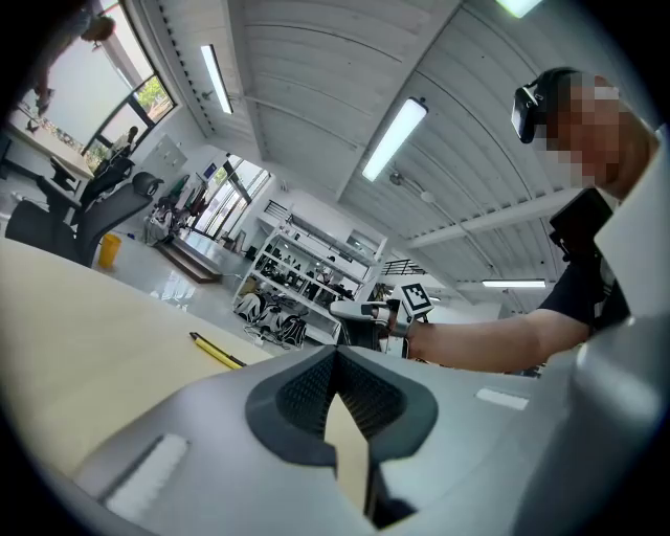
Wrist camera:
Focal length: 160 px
1. Is the gap between the camera and the spot at column 205, row 265 smaller than 400 centimetres?
yes
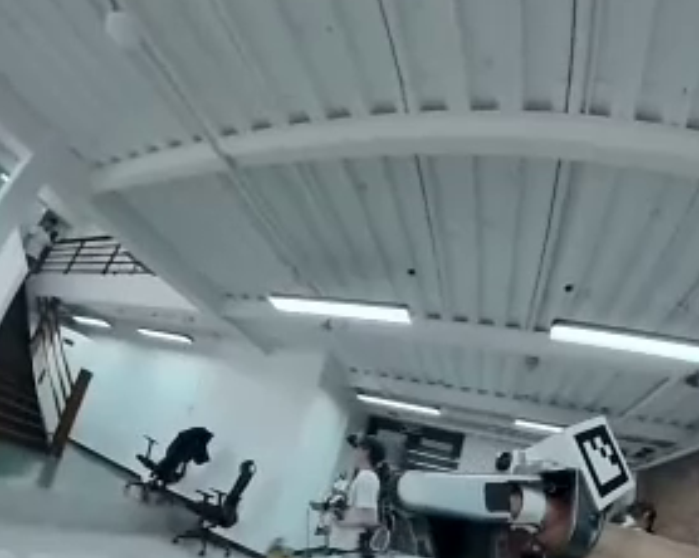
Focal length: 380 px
2. Is the gap between the camera and the spot at column 546, row 49 smaller than 300 centimetres?
yes
